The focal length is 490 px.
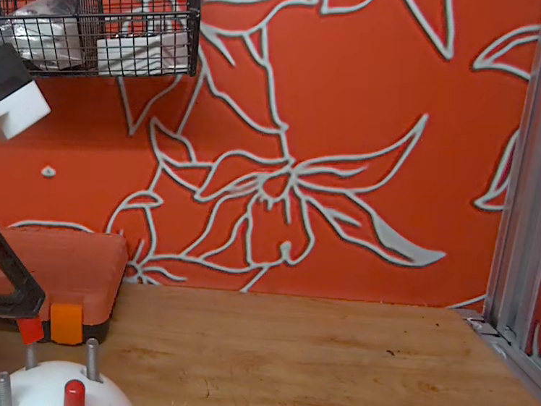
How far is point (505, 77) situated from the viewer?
28.58 inches

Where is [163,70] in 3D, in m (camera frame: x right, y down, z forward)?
(-0.118, -0.138, 0.533)

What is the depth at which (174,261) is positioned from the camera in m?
0.72

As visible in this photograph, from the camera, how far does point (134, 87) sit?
0.65m

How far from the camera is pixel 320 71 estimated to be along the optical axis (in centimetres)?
68.9

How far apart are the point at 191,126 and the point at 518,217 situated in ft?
1.38

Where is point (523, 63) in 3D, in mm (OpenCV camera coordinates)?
(283, -160, 724)

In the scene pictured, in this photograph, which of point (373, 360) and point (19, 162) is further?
point (19, 162)

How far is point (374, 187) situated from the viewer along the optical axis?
0.74 meters

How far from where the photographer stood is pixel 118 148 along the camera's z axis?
665mm

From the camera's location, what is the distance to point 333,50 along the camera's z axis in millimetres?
686

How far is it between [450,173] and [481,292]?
0.16 m

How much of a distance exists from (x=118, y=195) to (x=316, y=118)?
0.939 ft

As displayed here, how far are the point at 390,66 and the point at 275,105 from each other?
144mm

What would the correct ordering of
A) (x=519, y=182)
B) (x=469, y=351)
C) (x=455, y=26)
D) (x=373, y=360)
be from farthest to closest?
(x=519, y=182) → (x=455, y=26) → (x=469, y=351) → (x=373, y=360)

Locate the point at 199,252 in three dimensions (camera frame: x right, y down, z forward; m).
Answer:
(-0.106, 0.068, 0.724)

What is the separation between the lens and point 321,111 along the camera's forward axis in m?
0.70

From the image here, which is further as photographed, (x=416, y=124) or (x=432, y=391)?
(x=416, y=124)

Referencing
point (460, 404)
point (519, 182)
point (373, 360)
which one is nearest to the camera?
point (460, 404)

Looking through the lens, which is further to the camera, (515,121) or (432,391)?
(515,121)

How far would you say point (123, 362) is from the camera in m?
0.49

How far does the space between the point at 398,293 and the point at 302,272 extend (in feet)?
0.43

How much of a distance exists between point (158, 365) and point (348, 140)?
15.13 inches
